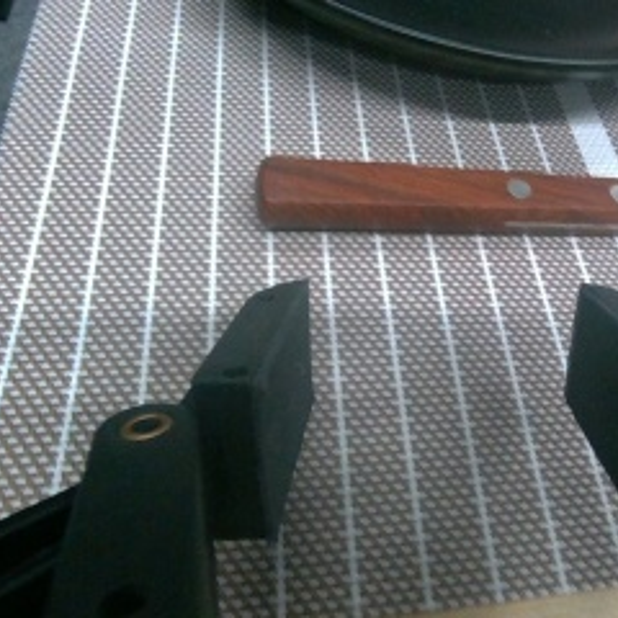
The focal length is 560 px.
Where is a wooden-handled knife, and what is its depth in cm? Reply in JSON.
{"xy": [320, 194], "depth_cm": 12.6}
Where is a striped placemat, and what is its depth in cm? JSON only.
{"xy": [457, 508], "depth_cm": 10.6}
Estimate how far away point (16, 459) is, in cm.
10.0
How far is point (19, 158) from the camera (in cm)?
13.3
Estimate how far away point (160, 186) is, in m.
0.135
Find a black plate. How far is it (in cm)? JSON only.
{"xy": [513, 52], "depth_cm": 13.7}
